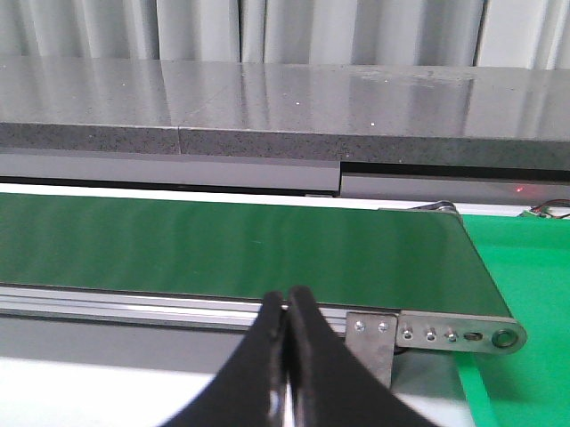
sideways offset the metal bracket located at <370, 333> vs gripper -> 57 millimeters right, roughly.
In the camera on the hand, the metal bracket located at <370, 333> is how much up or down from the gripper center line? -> Target offset 119 millimeters down.
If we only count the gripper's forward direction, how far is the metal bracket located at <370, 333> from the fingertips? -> 154 millimeters forward.
